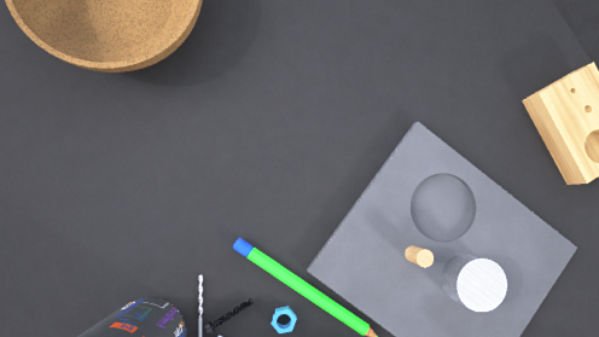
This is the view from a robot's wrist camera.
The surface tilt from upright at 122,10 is 90 deg.
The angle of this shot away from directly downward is 6 deg.
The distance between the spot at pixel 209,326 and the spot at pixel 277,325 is 5 cm.
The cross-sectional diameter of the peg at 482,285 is 4 cm.
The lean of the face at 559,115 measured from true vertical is 89 deg.
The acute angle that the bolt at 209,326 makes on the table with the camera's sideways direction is 32 deg.
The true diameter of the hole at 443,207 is 5 cm.
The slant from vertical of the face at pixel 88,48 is 54 deg.
